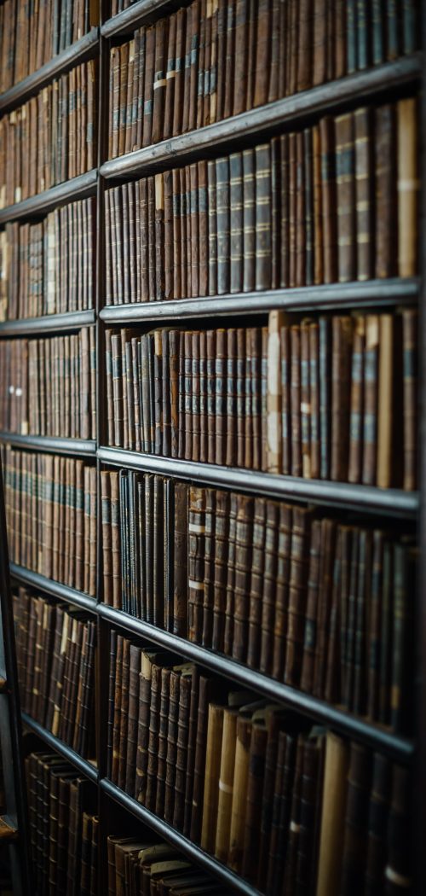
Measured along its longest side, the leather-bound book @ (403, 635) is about 0.26 meters.
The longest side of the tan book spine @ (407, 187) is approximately 0.24 meters.
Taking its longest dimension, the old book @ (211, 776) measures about 0.25 meters.
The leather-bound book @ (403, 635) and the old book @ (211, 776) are 0.56 meters apart.
